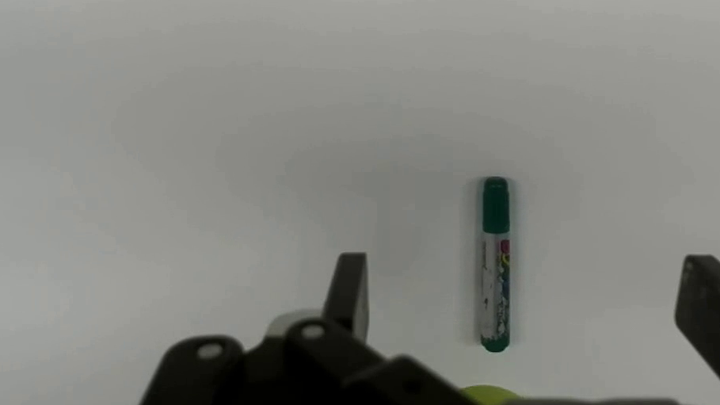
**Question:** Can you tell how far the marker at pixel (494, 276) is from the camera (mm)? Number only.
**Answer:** 366

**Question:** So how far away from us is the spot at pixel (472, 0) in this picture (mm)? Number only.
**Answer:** 334

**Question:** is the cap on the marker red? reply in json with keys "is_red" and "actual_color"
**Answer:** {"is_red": false, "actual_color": "green"}

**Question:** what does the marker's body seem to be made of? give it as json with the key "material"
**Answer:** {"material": "plastic"}

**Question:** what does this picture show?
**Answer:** a marker lies on a plain pale surface, with dark gripper parts along the bottom and right edge and a bit of something yellow-green peeking in at the bottom.

